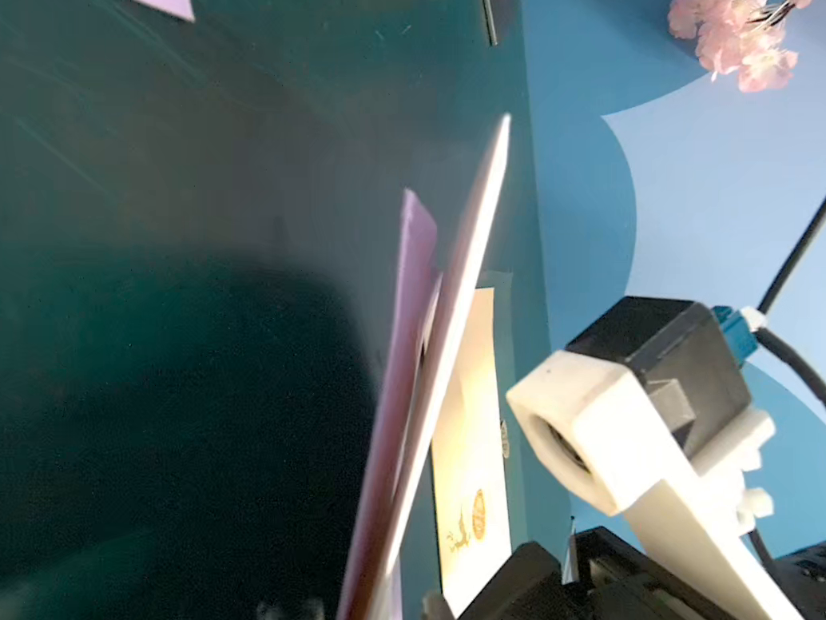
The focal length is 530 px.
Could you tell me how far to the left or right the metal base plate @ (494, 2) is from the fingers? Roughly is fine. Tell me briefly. Maybe 94 mm right.
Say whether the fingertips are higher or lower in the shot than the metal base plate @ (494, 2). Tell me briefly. In the shot, the fingertips appear lower than the metal base plate @ (494, 2).
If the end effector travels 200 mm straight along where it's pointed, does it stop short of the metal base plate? Yes
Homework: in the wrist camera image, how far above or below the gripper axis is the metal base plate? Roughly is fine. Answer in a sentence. The metal base plate is 95 mm up.
